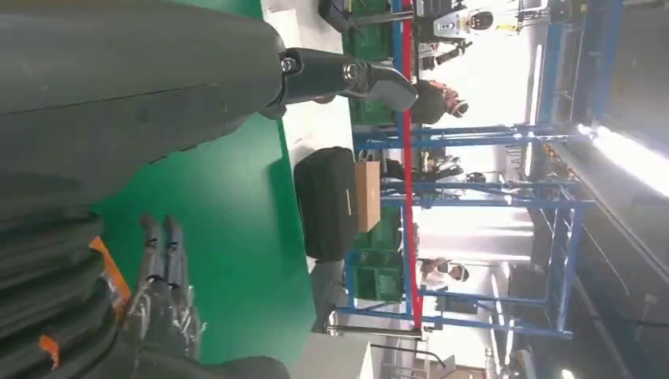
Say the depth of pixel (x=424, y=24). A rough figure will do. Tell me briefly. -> Depth: 3.7 m.
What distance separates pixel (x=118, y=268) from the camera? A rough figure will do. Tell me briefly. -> The camera is 0.4 m from pixel (x=118, y=268).
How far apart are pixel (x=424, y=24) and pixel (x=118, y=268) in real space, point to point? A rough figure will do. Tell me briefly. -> About 4.0 m.
